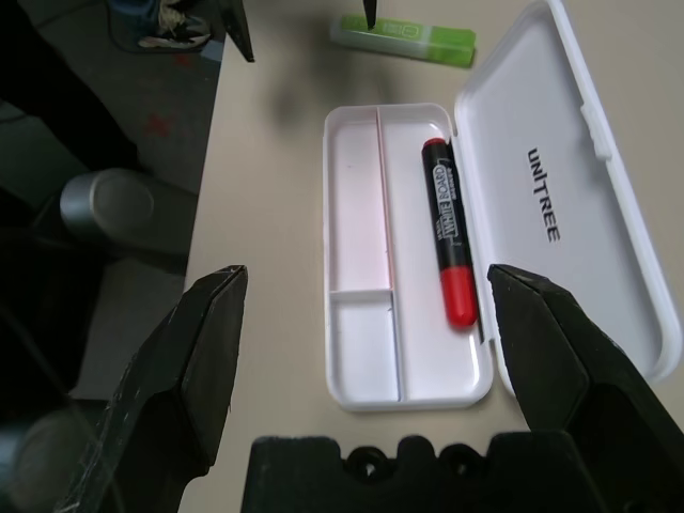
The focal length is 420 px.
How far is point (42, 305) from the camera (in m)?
0.370
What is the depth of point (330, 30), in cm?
33.1
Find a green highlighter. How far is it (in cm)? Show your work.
Location: (403, 37)
Opposite edges: (330, 30), (475, 50)
Size in the image = sqrt((475 - 330)^2 + (50 - 30)^2) = 146 px
Physical size: about 11.2 cm
Depth = focal length * physical size / size in the image = 420 * 11.2 / 146 = 32.2 cm
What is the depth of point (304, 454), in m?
0.061
